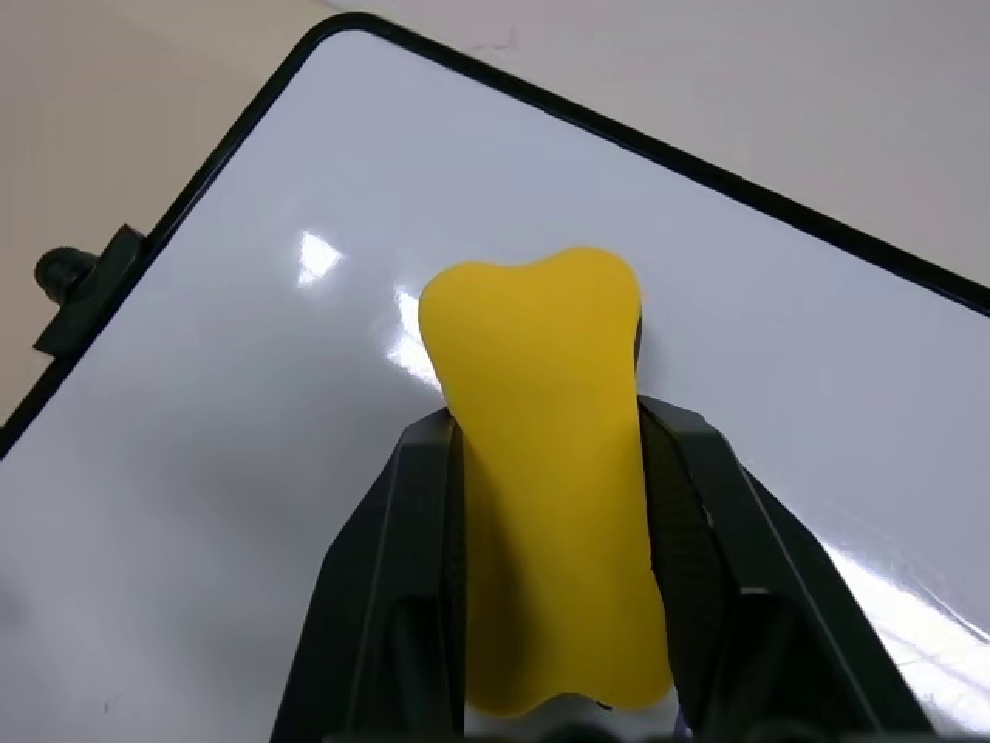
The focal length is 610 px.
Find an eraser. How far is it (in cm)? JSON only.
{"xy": [548, 482], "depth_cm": 8.9}
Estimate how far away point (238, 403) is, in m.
0.12
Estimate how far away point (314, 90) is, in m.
0.14
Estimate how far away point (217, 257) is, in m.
0.13
